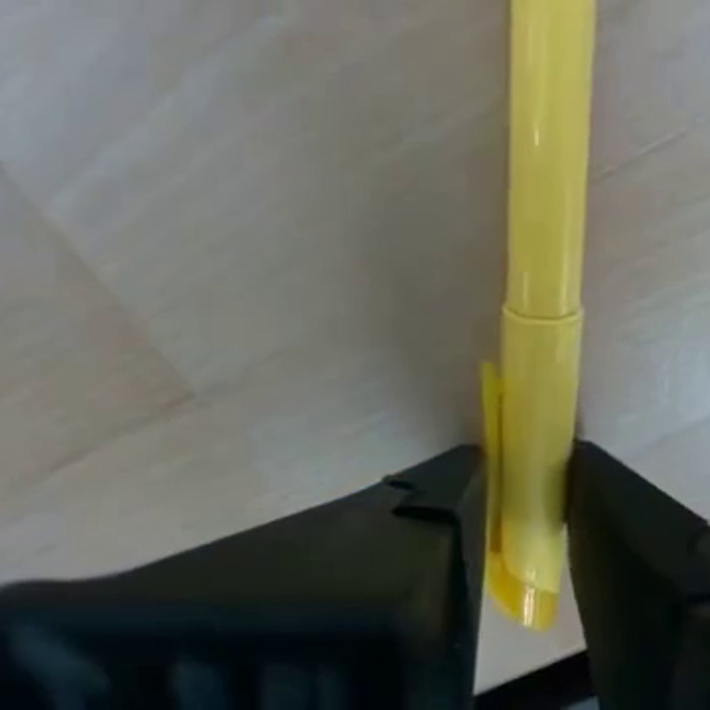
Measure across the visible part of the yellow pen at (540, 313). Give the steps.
Actual size ≈ 1.2 cm
Opposite edges: (502, 312), (583, 316)
Size in pixels = √((583 - 502)² + (316 - 312)²) = 81 px
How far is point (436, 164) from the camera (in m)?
0.092
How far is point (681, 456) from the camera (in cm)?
11.4
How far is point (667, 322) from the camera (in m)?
0.102
